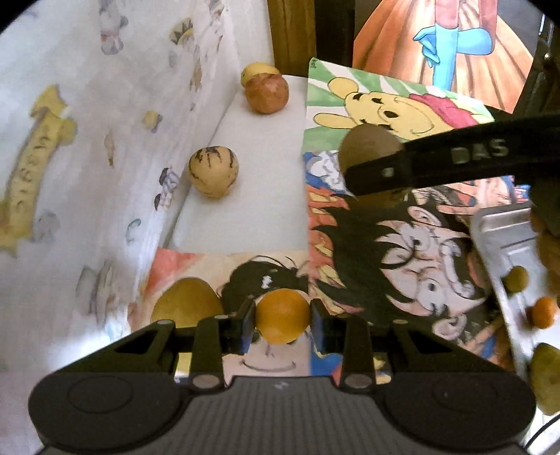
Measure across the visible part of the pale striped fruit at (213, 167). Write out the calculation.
Real size ≈ 5.2 cm
Edges: (199, 192), (226, 147)
Size in pixels = √((226 - 199)² + (192 - 147)²) = 52 px
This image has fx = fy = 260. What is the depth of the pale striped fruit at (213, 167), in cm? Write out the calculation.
Depth = focal length · real size / size in pixels = 260 · 5.2 / 52 = 26.0 cm
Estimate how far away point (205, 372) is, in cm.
6.3
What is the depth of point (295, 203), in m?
0.254
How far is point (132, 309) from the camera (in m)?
0.151
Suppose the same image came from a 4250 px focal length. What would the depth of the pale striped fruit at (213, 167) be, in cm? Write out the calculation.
Depth = focal length · real size / size in pixels = 4250 · 5.2 / 52 = 425.0 cm
